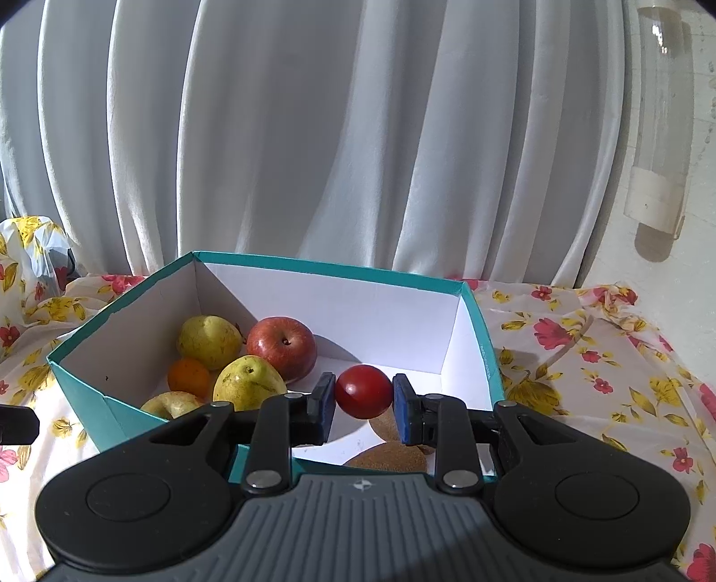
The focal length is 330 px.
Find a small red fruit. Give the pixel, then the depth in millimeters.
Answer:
(363, 391), 128 millimeters

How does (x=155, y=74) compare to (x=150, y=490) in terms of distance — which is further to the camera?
(x=155, y=74)

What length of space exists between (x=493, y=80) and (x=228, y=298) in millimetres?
455

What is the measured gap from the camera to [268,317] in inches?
12.51

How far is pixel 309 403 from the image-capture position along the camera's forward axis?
10.0 centimetres

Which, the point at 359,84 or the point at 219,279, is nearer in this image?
the point at 219,279

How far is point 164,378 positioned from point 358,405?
264 millimetres

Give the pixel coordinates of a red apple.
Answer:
(282, 347)

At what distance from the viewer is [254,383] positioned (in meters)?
0.220

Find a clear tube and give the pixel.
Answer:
(662,134)

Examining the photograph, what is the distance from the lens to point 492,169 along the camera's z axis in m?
0.442

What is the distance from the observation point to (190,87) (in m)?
0.323

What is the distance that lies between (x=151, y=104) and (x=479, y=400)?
1.717 feet

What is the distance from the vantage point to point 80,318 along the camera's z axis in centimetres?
34.6

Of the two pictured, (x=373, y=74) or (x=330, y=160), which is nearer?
(x=373, y=74)

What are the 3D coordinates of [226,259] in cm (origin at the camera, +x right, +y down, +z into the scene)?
(-14.0, -4.3, 32.3)

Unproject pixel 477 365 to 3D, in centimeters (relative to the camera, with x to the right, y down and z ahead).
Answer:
(8.0, 4.5, 22.2)

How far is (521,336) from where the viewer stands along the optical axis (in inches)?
16.52

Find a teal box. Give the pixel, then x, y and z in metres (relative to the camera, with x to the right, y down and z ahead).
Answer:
(81, 385), at (-0.166, 0.050, 0.140)

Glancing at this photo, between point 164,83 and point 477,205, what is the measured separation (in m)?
0.501

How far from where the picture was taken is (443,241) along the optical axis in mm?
507
